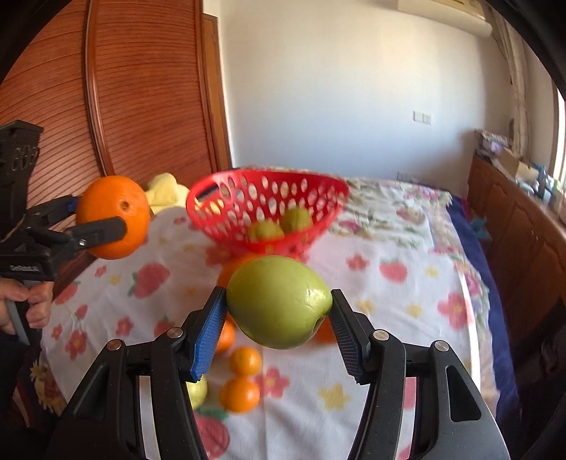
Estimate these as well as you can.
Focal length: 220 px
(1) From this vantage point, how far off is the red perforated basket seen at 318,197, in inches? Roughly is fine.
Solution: Approximately 15in.
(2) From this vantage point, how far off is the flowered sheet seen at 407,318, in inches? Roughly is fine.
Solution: Approximately 9in.
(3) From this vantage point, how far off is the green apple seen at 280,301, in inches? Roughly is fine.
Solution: Approximately 4in.
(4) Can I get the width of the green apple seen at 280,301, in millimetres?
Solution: Approximately 51mm.
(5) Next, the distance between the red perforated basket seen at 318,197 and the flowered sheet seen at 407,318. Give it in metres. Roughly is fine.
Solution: Approximately 0.25m.
